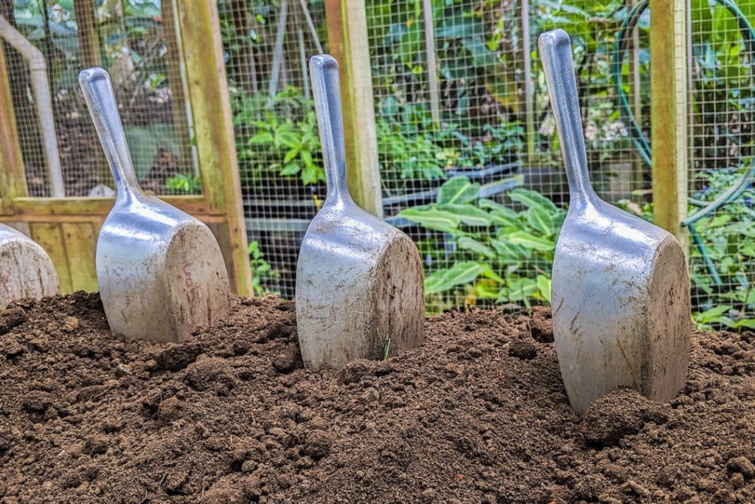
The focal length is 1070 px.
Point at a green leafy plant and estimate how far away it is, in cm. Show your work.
Position in the image: (489, 244)
Edges: (399, 215), (551, 259)
Size in the image = √((551 − 399)² + (259 − 215)²) = 158 px
Actual size ≈ 50.4 cm
Depth = focal length × actual size / size in the image = 1070 × 50.4 / 158 = 341.3 cm
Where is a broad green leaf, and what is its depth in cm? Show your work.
Position in the image: (452, 277)
Edges: (425, 287), (480, 266)
Size in the image = √((480 − 425)² + (287 − 266)²) = 59 px
Actual size ≈ 18.2 cm
Depth = focal length × actual size / size in the image = 1070 × 18.2 / 59 = 330.1 cm
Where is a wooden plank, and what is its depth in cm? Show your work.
Position in the image: (100, 206)
Edges: (16, 208), (220, 212)
Size in the image = √((220 − 16)² + (212 − 208)²) = 204 px
Actual size ≈ 61.9 cm
Depth = focal length × actual size / size in the image = 1070 × 61.9 / 204 = 324.7 cm
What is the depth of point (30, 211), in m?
3.325
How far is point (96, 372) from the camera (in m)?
2.125
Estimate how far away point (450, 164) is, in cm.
360.8
